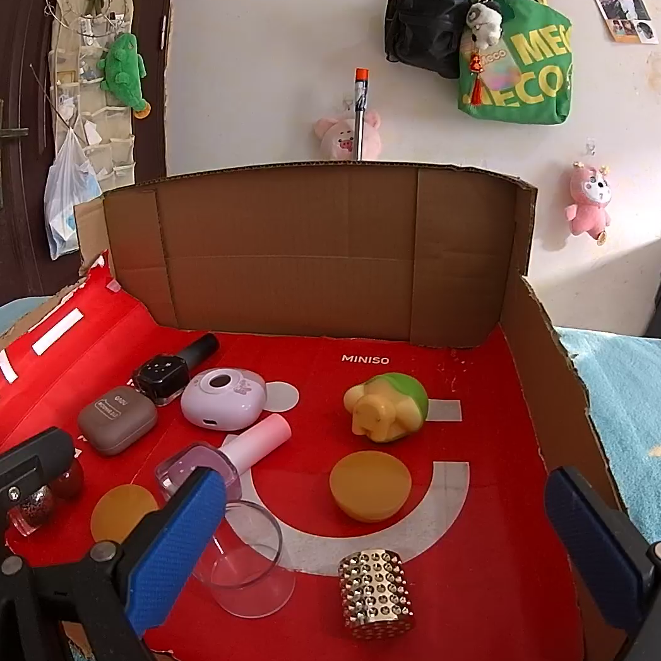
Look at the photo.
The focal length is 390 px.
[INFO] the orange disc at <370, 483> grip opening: 3.6 centimetres.
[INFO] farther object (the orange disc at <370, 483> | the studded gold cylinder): The orange disc.
